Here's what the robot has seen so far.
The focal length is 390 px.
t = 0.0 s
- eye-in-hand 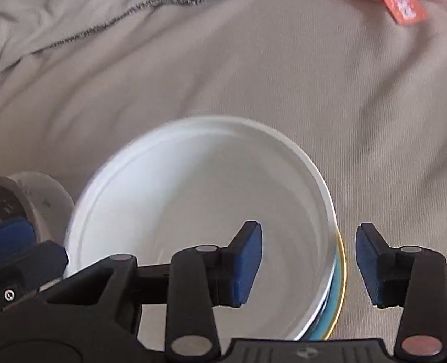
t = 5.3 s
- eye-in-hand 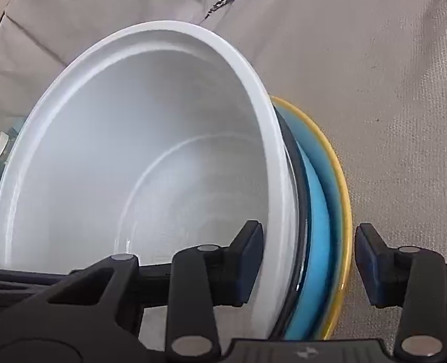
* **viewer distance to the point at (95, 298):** 8.5cm.
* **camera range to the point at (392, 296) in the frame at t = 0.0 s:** 9.3cm.
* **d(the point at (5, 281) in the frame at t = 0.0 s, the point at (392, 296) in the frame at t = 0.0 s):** 14.6cm.
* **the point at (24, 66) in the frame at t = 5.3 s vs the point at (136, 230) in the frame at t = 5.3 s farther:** The point at (24, 66) in the frame at t = 5.3 s.
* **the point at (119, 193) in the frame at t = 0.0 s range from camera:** 19.0cm.
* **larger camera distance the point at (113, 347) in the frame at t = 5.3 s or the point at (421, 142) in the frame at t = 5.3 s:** The point at (421, 142) in the frame at t = 5.3 s.
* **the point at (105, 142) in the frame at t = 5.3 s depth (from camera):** 16.5cm.
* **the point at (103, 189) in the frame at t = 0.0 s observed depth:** 18.6cm.
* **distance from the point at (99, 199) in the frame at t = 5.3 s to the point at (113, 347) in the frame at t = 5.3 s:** 11.9cm.
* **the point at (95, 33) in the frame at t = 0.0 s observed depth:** 47.3cm.
